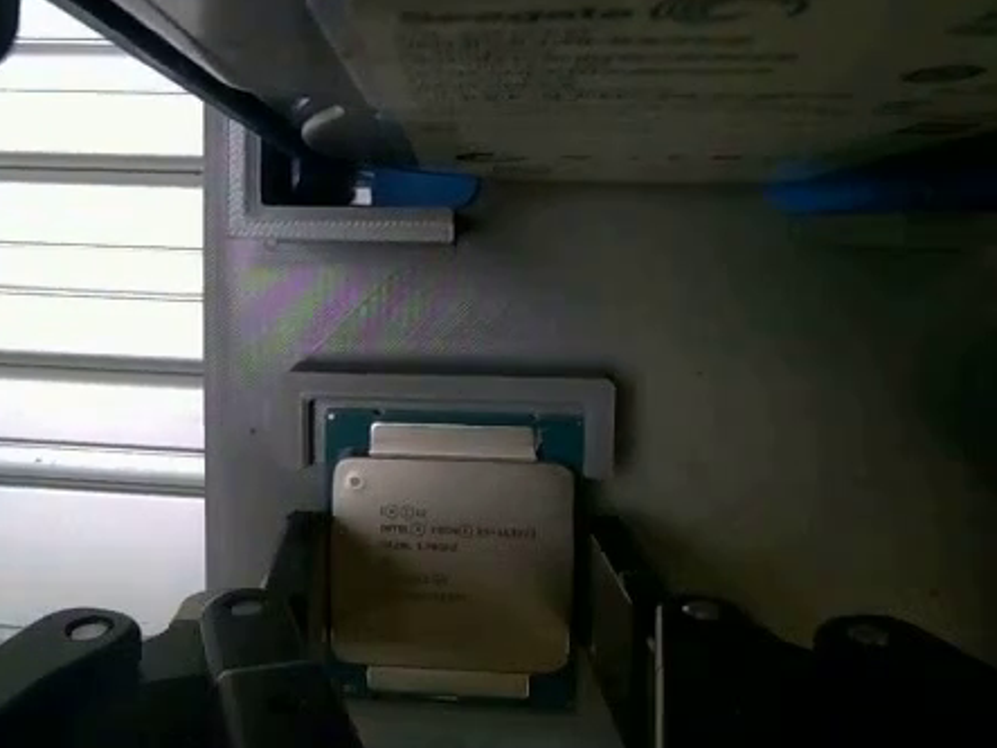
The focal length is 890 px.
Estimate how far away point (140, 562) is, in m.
0.178
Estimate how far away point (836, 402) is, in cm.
15.8
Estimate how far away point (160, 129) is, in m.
0.170
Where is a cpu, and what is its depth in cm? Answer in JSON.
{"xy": [453, 562], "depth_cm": 14.7}
